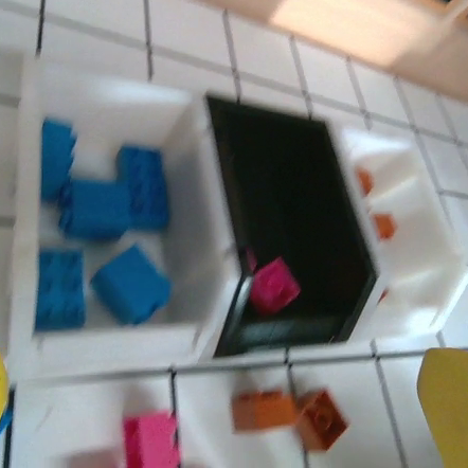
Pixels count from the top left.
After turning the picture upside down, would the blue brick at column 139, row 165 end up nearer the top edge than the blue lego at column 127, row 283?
No

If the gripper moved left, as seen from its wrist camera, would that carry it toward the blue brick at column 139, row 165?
Yes

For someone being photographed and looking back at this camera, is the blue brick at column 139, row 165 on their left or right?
Right

